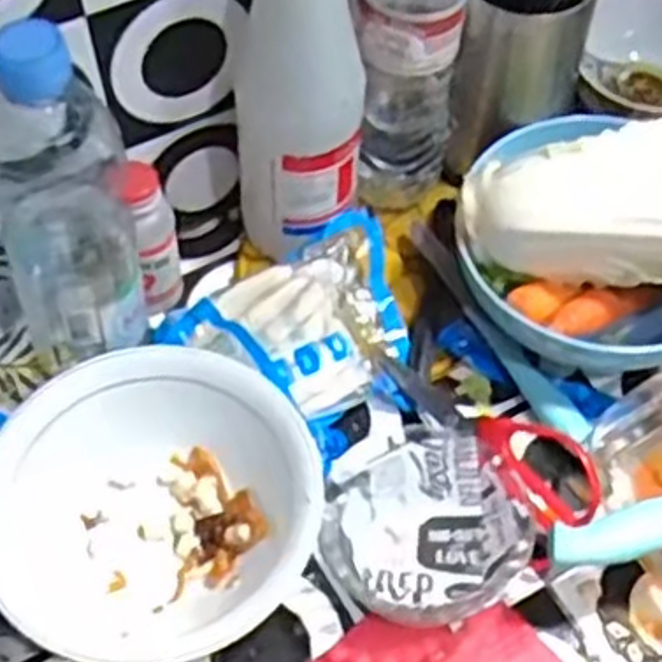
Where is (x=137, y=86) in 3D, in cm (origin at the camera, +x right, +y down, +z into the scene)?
(-10.4, -13.2, 58.0)

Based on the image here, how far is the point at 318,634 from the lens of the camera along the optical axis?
1.817 ft

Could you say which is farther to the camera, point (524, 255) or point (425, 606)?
point (524, 255)

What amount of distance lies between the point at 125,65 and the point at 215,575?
0.893 ft

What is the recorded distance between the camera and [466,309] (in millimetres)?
635

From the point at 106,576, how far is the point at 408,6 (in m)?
0.340

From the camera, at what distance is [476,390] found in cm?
63.1

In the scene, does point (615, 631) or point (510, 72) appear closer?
point (615, 631)

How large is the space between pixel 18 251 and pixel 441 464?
0.800 ft

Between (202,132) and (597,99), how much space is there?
0.842 ft

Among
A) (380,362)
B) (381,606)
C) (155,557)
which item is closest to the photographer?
(381,606)

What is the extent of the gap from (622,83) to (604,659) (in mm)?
388

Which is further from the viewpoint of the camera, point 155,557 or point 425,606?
point 155,557

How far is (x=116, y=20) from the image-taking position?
0.549 metres

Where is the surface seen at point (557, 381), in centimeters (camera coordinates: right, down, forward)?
(13.5, 3.0, 62.9)

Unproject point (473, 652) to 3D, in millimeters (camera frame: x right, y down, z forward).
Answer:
(73, 164, 542)

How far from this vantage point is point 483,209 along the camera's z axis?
22.97 inches

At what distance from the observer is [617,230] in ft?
1.850

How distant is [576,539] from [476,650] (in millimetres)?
81

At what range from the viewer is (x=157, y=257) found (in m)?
0.616

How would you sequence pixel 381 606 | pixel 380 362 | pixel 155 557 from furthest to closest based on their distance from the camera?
pixel 380 362
pixel 155 557
pixel 381 606

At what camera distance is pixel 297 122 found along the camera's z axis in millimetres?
570

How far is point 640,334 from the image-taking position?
2.076 feet
